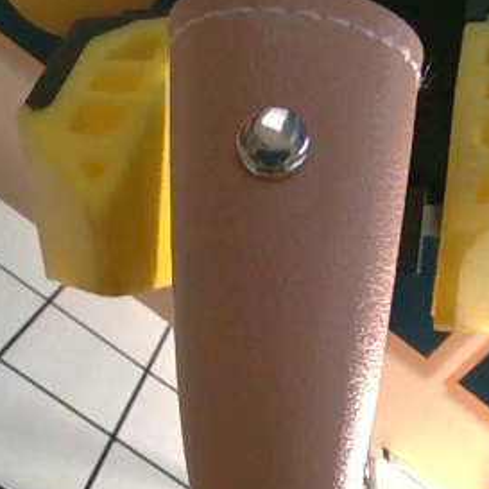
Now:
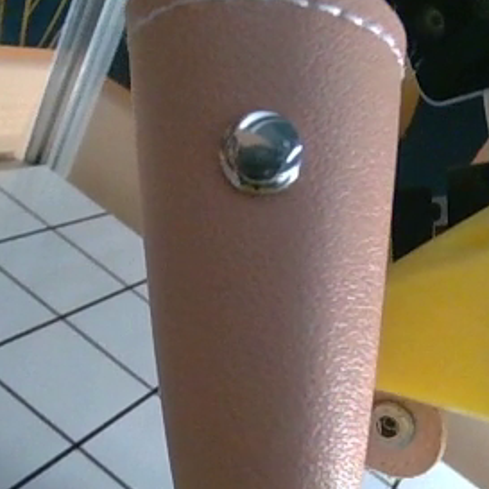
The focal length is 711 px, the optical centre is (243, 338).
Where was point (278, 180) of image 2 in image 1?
moved
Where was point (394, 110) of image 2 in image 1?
moved
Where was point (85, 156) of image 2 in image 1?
out of view
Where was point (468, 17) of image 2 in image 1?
out of view
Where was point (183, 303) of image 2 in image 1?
moved
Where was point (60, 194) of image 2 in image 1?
out of view
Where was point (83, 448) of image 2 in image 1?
out of view
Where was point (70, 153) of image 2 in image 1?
out of view
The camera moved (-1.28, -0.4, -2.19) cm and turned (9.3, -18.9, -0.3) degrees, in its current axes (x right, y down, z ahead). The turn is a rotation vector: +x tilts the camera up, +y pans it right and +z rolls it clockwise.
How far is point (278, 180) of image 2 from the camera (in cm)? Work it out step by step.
Match in image 1: it moved, so can't triangulate
Estimated depth ≈ 5.7 cm
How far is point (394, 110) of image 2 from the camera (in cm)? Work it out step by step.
Match in image 1: it moved, so can't triangulate
Estimated depth ≈ 6.5 cm
